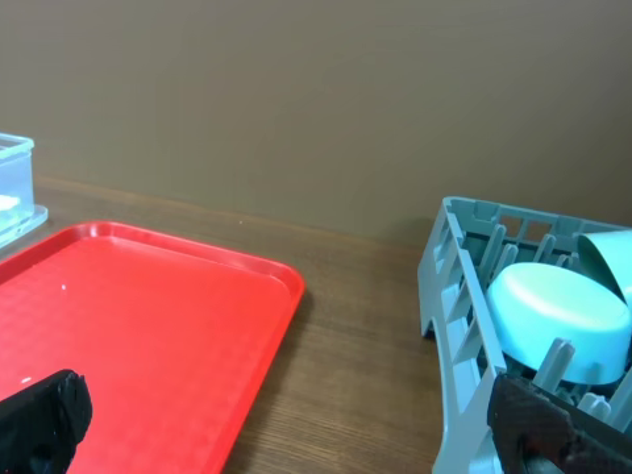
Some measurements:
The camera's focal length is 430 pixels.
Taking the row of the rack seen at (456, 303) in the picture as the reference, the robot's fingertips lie below it.
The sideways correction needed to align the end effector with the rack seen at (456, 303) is 138mm to the right.
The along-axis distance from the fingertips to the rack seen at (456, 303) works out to 225mm.
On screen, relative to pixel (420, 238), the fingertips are lower.
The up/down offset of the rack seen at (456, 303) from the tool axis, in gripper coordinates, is 125mm down.
